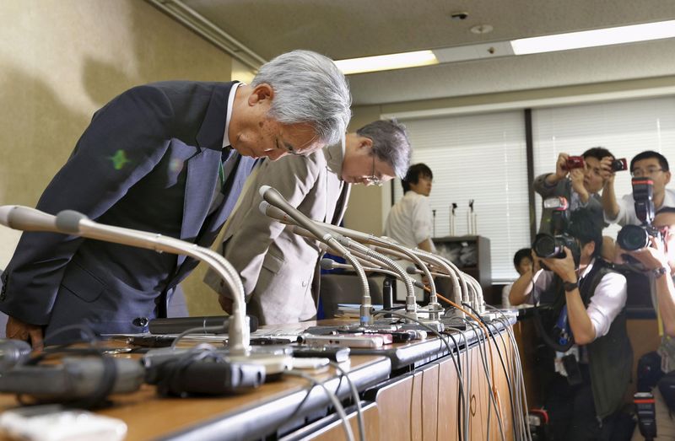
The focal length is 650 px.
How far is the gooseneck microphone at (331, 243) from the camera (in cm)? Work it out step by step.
Edges: (261, 187), (371, 310)
Physical size across the line of sight ≈ 33.7 cm
Apparent size = √((371 − 261)² + (310 − 187)²) = 165 px
Distance from the camera = focal length × physical size / apparent size = 650 × 33.7 / 165 = 132.8 cm
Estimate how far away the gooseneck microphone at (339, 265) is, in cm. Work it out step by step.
Edges: (322, 259), (427, 279)
Physical size across the line of sight ≈ 27.0 cm
Apparent size = √((427 − 322)² + (279 − 259)²) = 107 px
Distance from the camera = focal length × physical size / apparent size = 650 × 27.0 / 107 = 164.0 cm
